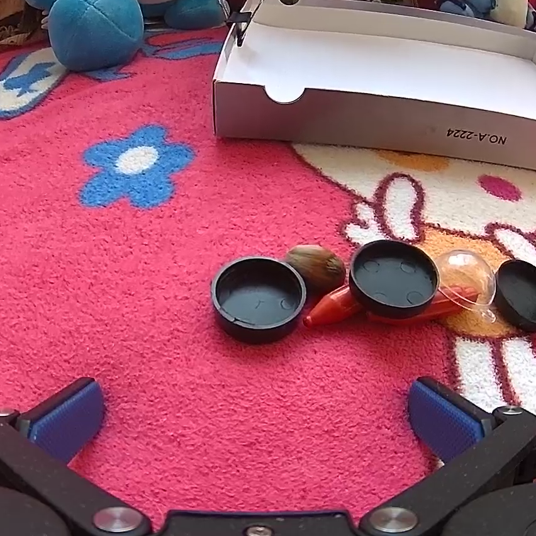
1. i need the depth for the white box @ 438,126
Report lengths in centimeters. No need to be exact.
It's 24 centimeters away.
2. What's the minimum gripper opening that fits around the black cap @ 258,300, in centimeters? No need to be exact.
Approximately 3 centimeters.
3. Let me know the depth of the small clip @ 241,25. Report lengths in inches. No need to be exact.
Close to 13 inches.
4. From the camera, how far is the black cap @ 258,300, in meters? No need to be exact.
Roughly 0.17 meters.
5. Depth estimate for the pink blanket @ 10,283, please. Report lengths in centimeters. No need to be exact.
I'd say 18 centimeters.
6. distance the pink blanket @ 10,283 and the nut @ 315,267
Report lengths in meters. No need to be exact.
Roughly 0.13 meters in a straight line.
